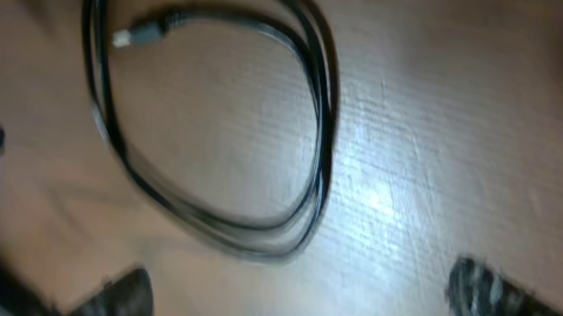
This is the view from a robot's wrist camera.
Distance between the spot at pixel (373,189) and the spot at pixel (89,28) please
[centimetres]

17.4 cm.

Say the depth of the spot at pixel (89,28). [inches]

8.3 in.

